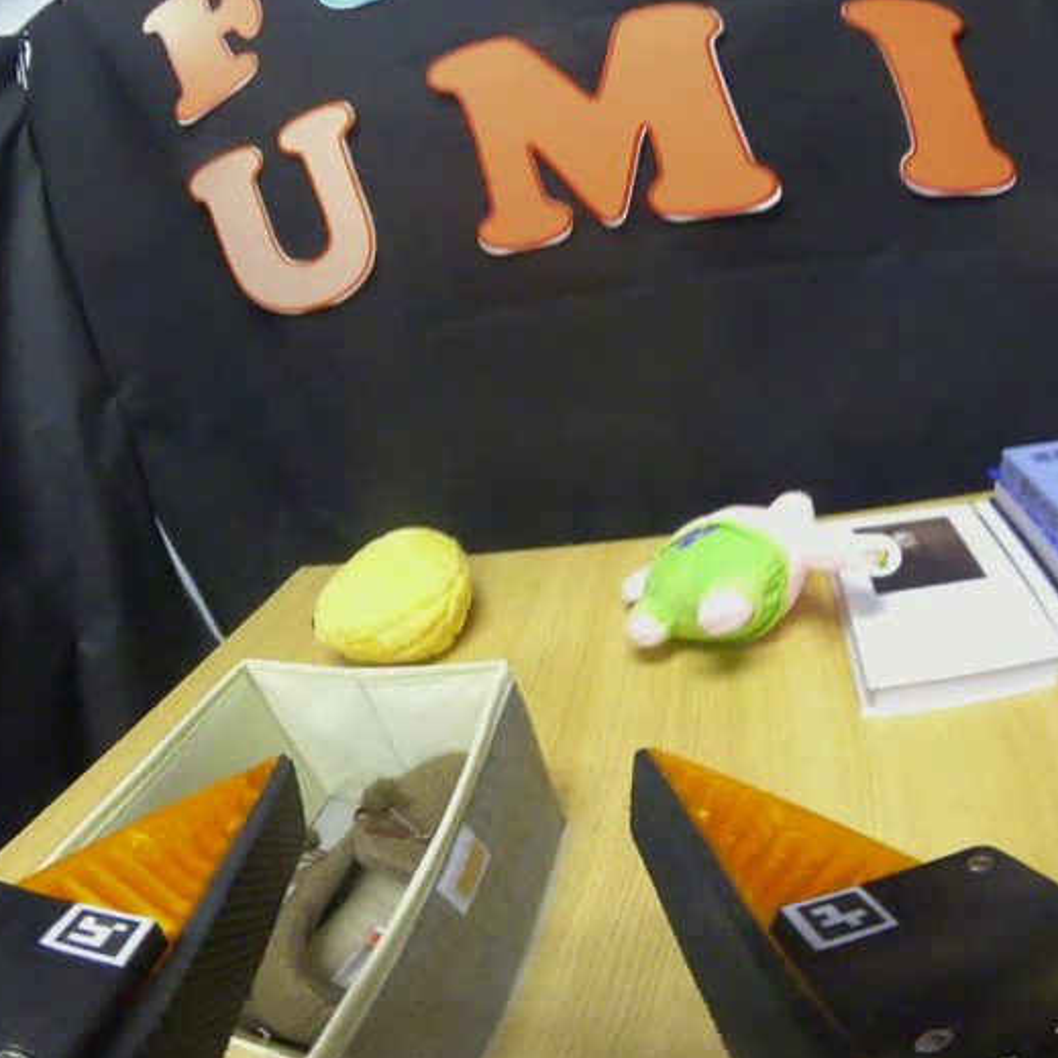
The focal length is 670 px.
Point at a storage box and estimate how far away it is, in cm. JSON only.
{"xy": [355, 720], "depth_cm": 38.6}
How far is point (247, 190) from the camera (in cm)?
85.3
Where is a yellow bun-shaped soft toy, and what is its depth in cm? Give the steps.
Pixel: (392, 608)
Edges: (321, 595), (471, 595)
Size in the image = 471 − 321 = 150 px
Real size ≈ 14.8 cm
Depth = focal length × real size / size in the image = 670 × 14.8 / 150 = 66.1 cm
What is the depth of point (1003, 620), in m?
0.378
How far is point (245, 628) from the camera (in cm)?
83.5
